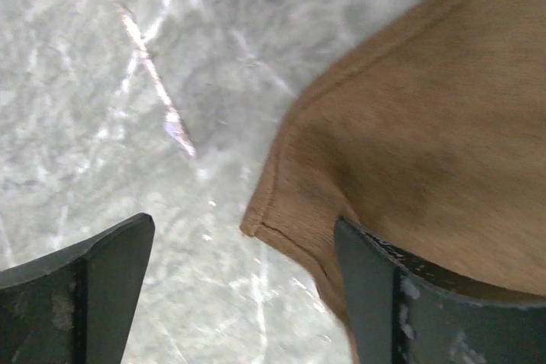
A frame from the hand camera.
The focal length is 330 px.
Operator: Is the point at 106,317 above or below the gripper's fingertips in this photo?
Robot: below
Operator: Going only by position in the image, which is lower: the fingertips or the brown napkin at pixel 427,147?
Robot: the fingertips
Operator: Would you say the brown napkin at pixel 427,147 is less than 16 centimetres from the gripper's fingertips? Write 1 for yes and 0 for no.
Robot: 1
